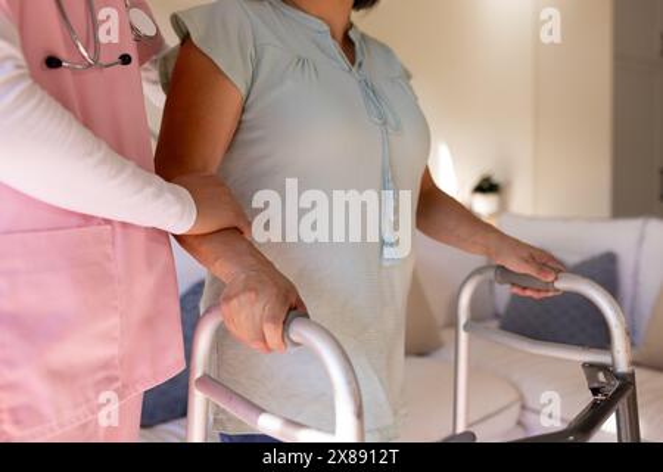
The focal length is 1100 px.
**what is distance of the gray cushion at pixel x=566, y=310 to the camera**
From the look of it, the gray cushion at pixel x=566, y=310 is 3.54 m from the camera.

